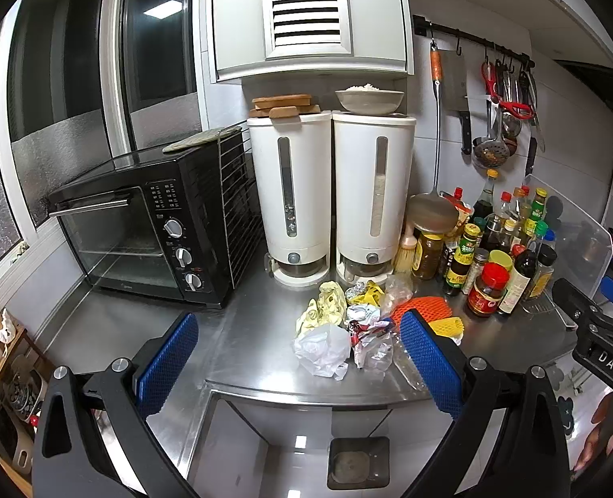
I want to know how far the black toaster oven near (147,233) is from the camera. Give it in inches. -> Somewhere near 17.4 inches.
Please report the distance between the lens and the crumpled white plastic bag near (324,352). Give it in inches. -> Around 14.9 inches.
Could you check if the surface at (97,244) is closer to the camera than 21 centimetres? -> Nope.
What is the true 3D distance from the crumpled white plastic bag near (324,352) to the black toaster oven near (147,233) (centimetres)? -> They're about 41.7 centimetres apart.
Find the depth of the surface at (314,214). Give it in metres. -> I'd say 0.507 metres.
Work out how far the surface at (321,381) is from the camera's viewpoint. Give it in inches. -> The depth is 15.6 inches.
